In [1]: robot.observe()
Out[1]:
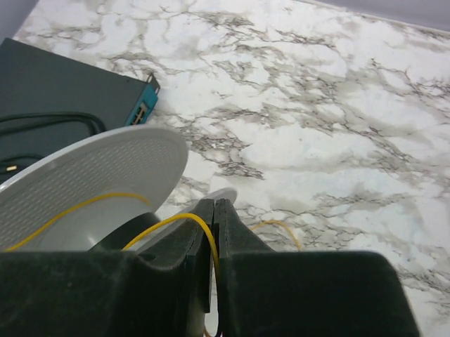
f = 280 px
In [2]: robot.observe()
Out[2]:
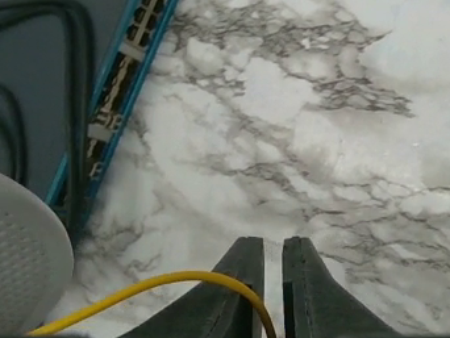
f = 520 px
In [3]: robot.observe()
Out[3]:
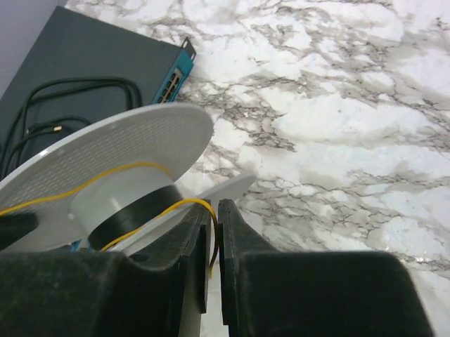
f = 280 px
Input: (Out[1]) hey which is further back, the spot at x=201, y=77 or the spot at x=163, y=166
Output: the spot at x=201, y=77
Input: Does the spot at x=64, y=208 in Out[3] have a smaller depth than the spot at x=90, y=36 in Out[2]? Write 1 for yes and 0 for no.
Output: 1
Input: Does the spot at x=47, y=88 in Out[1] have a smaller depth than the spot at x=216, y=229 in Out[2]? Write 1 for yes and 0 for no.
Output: 0
